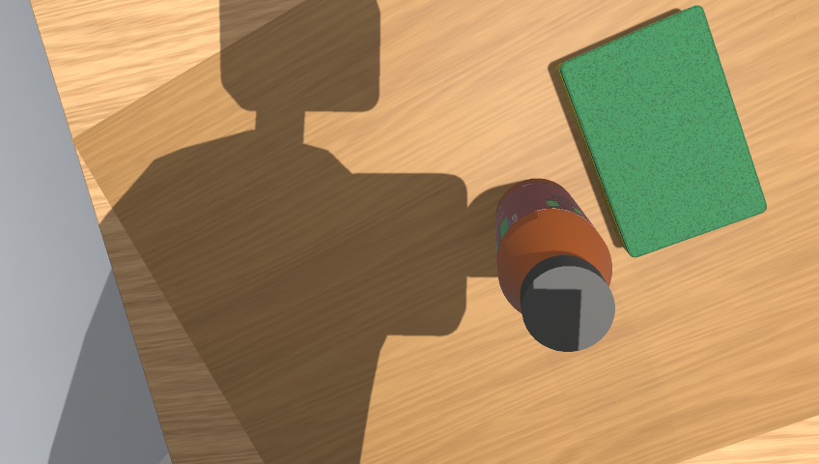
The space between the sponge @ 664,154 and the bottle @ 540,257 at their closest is 0.6 in.
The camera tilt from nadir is 15 deg.
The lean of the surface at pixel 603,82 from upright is 90 deg.
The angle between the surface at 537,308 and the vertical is 90 deg.
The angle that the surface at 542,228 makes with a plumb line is 18 deg.
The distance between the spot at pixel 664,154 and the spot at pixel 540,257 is 4.7 in.
